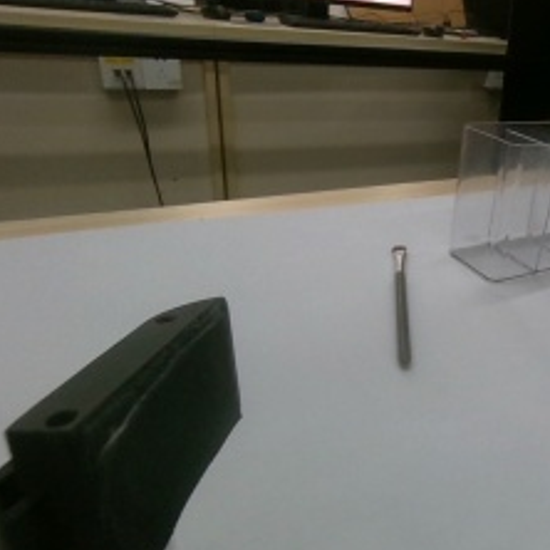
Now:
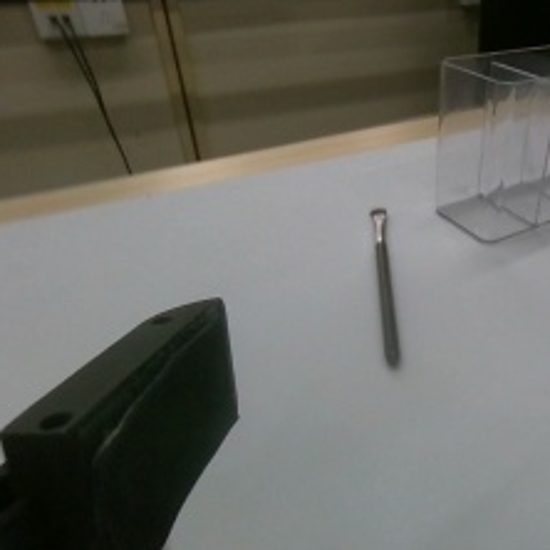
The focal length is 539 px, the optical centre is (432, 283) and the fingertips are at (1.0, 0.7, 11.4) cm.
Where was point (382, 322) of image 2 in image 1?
[397, 334]
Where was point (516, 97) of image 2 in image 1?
[524, 163]
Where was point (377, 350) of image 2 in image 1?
[390, 358]
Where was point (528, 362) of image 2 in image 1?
[522, 377]
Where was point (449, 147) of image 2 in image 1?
[465, 202]
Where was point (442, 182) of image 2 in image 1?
[457, 230]
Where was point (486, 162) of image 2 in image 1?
[496, 217]
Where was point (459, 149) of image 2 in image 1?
[474, 205]
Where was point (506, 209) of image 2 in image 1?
[511, 256]
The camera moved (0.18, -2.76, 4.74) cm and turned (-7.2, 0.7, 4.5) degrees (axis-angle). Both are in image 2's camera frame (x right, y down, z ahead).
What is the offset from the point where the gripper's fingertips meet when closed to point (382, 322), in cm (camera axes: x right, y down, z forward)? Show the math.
In image 1: (397, 334)
Lens distortion: small
Corrected for the turn = (397, 334) rotated by (7.2, -0.7, -4.5) degrees = (392, 269)
Disparity in y = 269 − 322 = -53 px
Pixels from centre = 269 − 283 = -14 px
Depth = (focal length × move down − pixels from centre × move ahead) / disparity = (539 × (-2.76) − (-14) × 4.74) / (-53) = (-1487.64 − (-66.36)) / (-53) = -1421.28 / (-53) = 26.8 cm
Right of the camera = (x − centre x) × depth / focal length = (382 − 432) × 26.8 / 539 = -2.5 cm
Down from the camera = (y − centre y) × depth / focal length = (322 − 283) × 26.8 / 539 = 1.9 cm
From the fingertips = (right, down, depth) − fingertips = (-2.5, 1.9, 26.8) − (1.0, 0.7, 11.4) = (-3.5, 1.2, 15.4) cm
If I closed now, would that point be between the fingertips? no
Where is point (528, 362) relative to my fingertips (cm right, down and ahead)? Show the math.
In image 1: (522, 377)
Lens distortion: small
Corrected for the turn = (522, 377) rotated by (7.2, -0.7, -4.5) degrees = (518, 301)
Disparity in y = 301 − 362 = -61 px
Pixels from centre = 301 − 283 = 18 px
Depth = (focal length × move down − pixels from centre × move ahead) / disparity = (539 × (-2.76) − 18 × 4.74) / (-61) = (-1487.64 − 85.32) / (-61) = -1572.96 / (-61) = 25.8 cm
Right of the camera = (x − centre x) × depth / focal length = (528 − 432) × 25.8 / 539 = 4.6 cm
Down from the camera = (y − centre y) × depth / focal length = (362 − 283) × 25.8 / 539 = 3.8 cm
From the fingertips = (right, down, depth) − fingertips = (4.6, 3.8, 25.8) − (1.0, 0.7, 11.4) = (3.6, 3.1, 14.4) cm
If I closed now, would that point be between the fingertips? no
